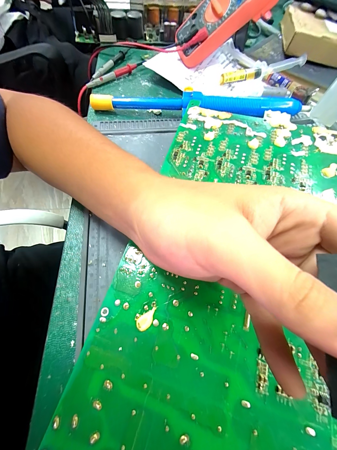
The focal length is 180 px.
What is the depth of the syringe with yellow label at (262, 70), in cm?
31.9
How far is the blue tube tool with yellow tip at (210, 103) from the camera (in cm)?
27.0
